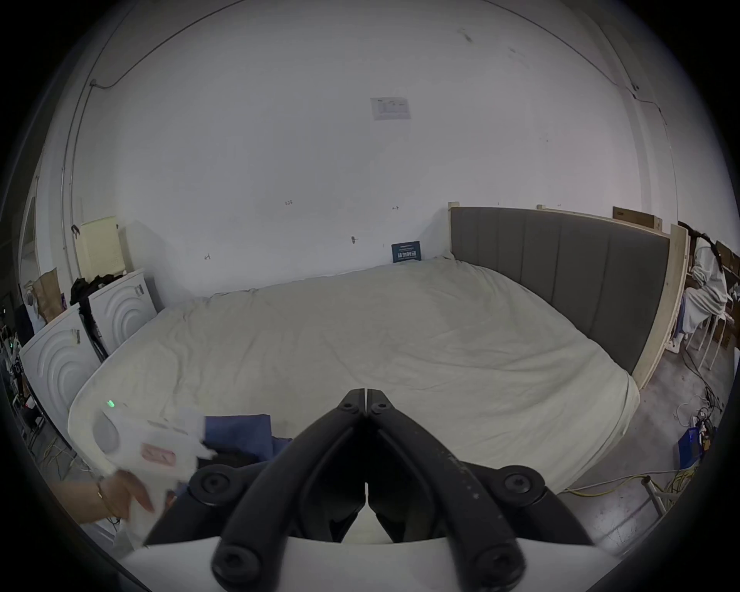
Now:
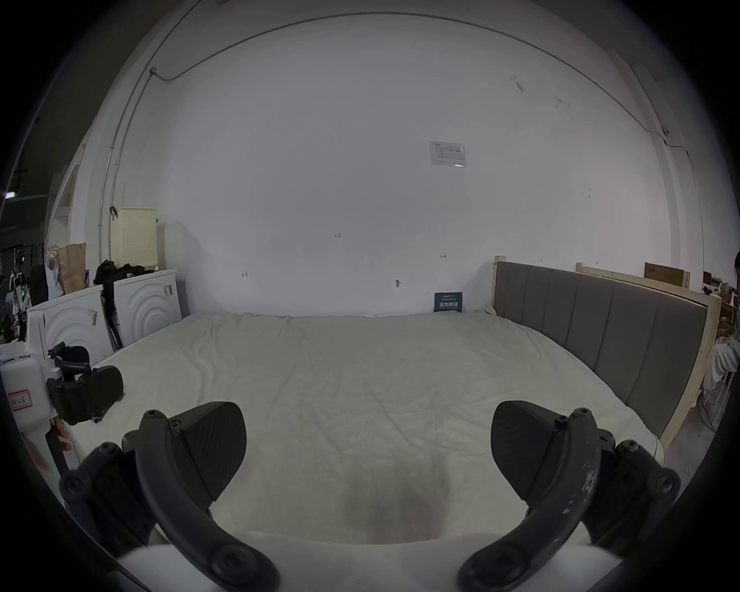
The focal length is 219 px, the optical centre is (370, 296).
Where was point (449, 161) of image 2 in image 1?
[393, 115]
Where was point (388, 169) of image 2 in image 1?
[331, 131]
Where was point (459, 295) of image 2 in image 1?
[416, 244]
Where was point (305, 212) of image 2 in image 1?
[255, 185]
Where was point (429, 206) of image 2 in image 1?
[376, 161]
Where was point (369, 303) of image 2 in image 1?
[328, 263]
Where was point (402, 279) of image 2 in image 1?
[357, 235]
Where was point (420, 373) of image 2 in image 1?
[373, 318]
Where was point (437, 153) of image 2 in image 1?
[380, 108]
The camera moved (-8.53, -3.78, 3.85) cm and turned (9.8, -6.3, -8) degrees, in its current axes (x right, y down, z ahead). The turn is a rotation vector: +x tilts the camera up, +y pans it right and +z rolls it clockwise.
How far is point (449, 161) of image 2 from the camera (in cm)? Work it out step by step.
In image 1: (393, 115)
Lens distortion: too large to triangulate
Estimated depth ~ 109.9 cm
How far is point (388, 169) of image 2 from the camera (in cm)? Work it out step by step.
In image 1: (331, 131)
Lens distortion: too large to triangulate
Estimated depth ~ 112.9 cm
